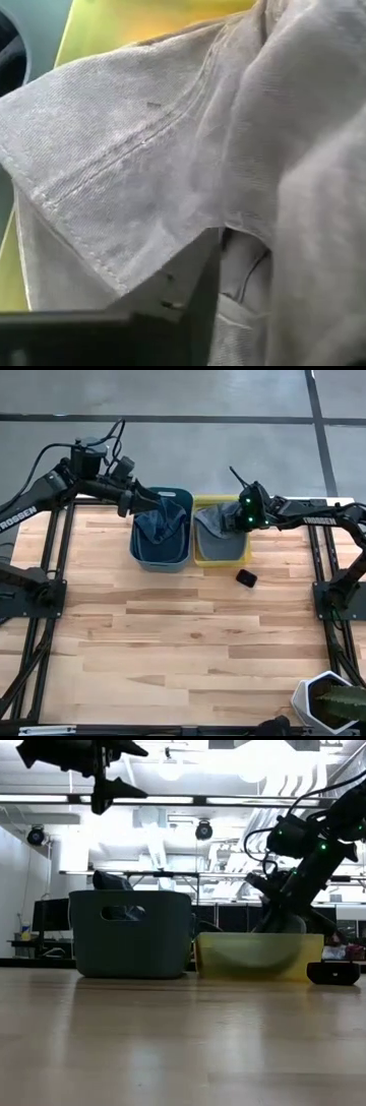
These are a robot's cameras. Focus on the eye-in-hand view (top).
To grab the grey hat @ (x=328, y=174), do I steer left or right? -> right
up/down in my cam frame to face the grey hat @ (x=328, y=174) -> up
